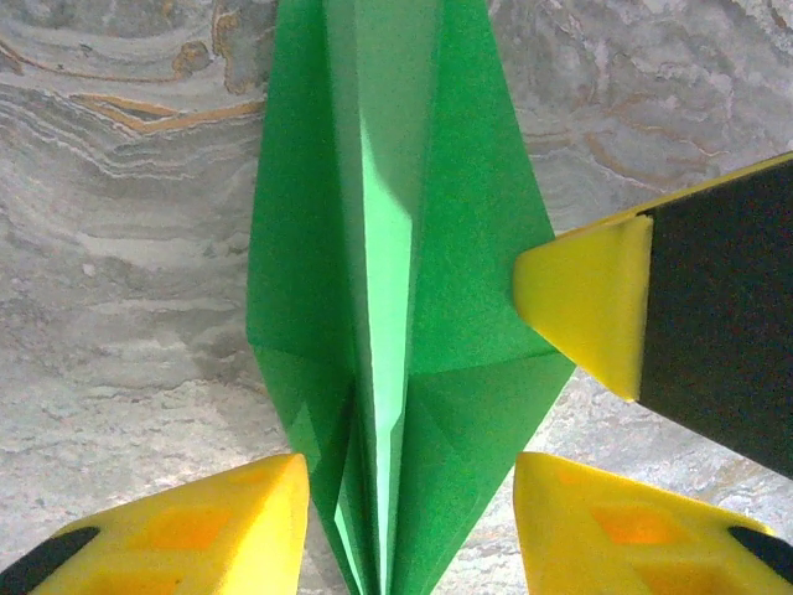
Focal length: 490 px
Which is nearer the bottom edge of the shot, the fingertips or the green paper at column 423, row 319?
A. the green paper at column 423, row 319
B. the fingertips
B. the fingertips
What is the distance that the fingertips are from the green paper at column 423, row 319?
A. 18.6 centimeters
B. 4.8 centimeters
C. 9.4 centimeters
B. 4.8 centimeters
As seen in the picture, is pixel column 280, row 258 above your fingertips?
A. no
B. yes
B. yes
